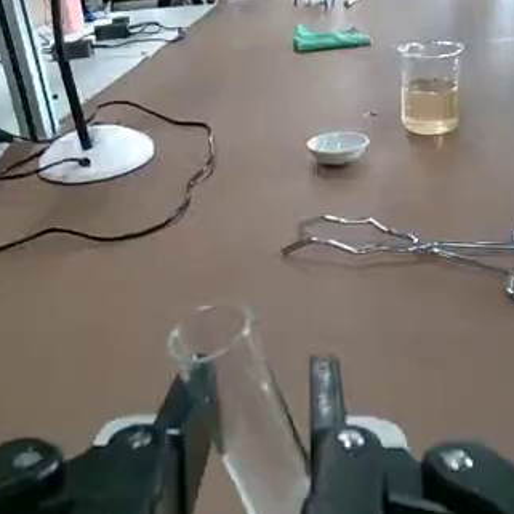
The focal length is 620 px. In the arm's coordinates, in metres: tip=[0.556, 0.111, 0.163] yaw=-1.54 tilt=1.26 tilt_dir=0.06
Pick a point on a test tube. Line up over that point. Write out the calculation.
Test tube: pixel (237, 410)
Where the gripper would land: (262, 388)
Error right in the picture ≈ -0.003 m
Error up in the picture ≈ -0.019 m
Picture right, in the arm's axes = (cos(yaw), sin(yaw)) = (cos(-1.54), sin(-1.54)) = (0.031, -1.000)
Picture up, in the arm's axes = (-sin(yaw), cos(yaw)) = (1.000, 0.031)
Move = error right × picture right + error up × picture up = -0.003 × (0.031, -1.000) + (-0.019) × (1.000, 0.031) = (-0.019, 0.002) m
Goal = tip + move = (0.556, 0.111) + (-0.019, 0.002) = (0.537, 0.113) m
Length of the move = √((-0.019)² + 0.002²) = 0.019 m
Lined up before moving (within 0.02 m)? 0.019 < 0.02, so yes
